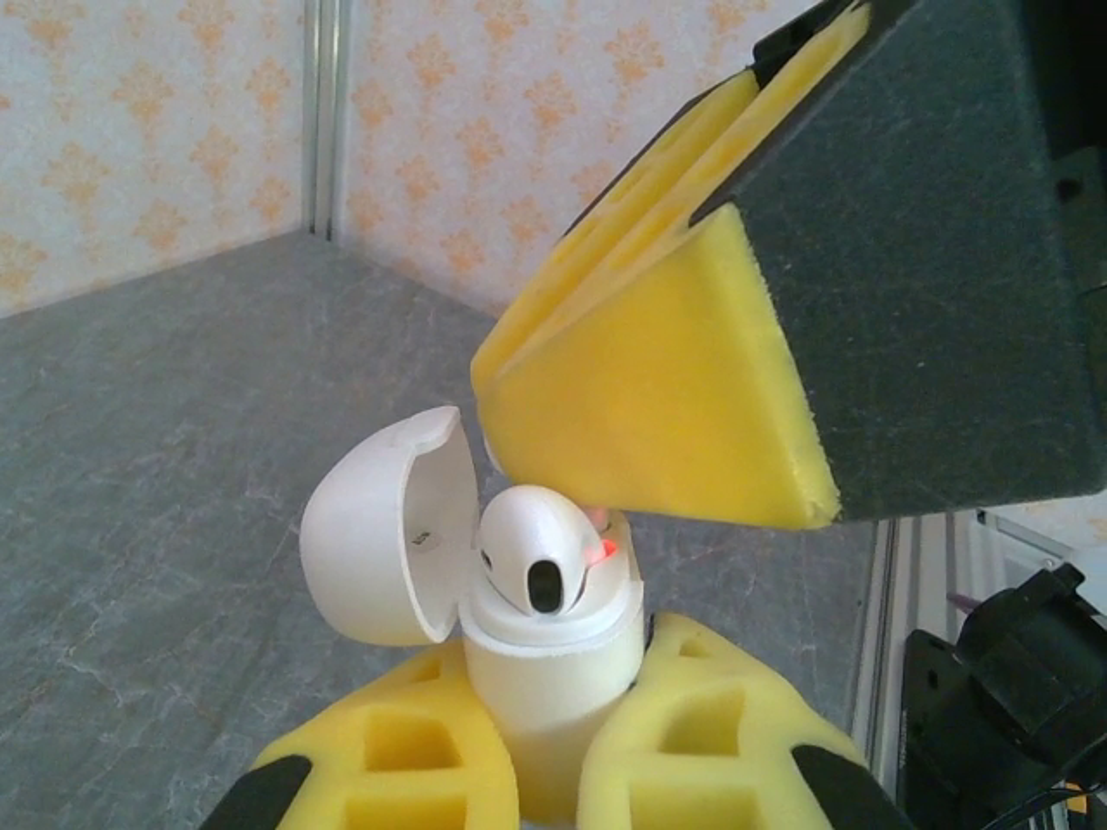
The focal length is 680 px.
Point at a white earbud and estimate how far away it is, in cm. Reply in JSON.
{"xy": [540, 543], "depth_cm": 6.9}
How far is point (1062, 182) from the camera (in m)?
0.069
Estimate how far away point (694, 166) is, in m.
0.081
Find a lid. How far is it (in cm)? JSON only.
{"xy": [390, 519], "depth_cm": 6.8}
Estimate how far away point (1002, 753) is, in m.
0.357
